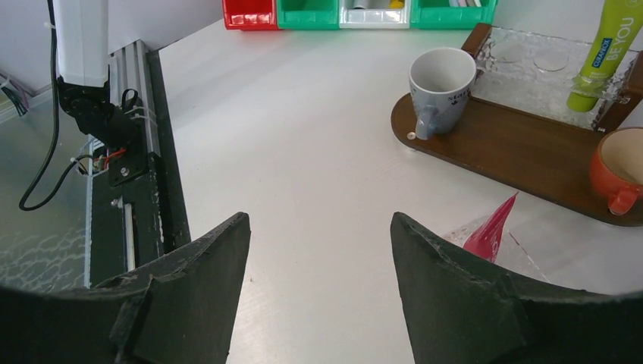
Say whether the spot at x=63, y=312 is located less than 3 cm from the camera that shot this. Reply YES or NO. NO
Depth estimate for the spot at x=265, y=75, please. 58.9 cm
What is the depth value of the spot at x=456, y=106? 35.8 cm
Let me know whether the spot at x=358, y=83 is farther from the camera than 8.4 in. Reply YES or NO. YES
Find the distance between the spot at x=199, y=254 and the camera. 9.3 cm
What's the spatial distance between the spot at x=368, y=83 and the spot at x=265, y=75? 19.3 cm
